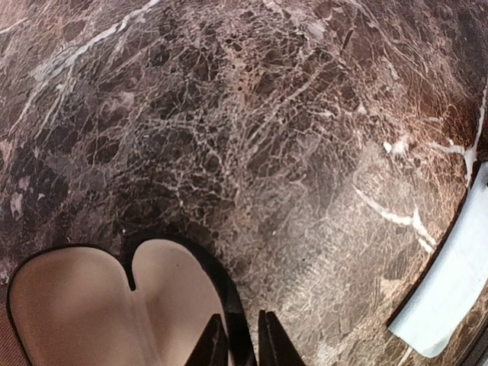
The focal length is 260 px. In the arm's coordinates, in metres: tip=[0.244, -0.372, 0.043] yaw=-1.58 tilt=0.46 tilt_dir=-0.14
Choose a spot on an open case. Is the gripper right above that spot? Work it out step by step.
Open case: pixel (84, 304)
Where the gripper would land: (239, 295)
Gap right in the image ≈ -0.077 m
Gap up in the image ≈ -0.004 m
Image right, in the arm's axes = (cos(yaw), sin(yaw)) = (cos(-1.58), sin(-1.58)) = (-0.009, -1.000)
Image up, in the arm's axes = (-sin(yaw), cos(yaw)) = (1.000, -0.009)
Move = gap right × image right + gap up × image up = -0.077 × (-0.009, -1.000) + (-0.004) × (1.000, -0.009) = (-0.003, 0.077) m
Target = tip + move = (0.244, -0.372) + (-0.003, 0.077) = (0.241, -0.295) m
Length of the move = √((-0.003)² + 0.077²) = 0.077 m
Lined up (within 0.02 m)? 0.077 ≥ 0.02, so no
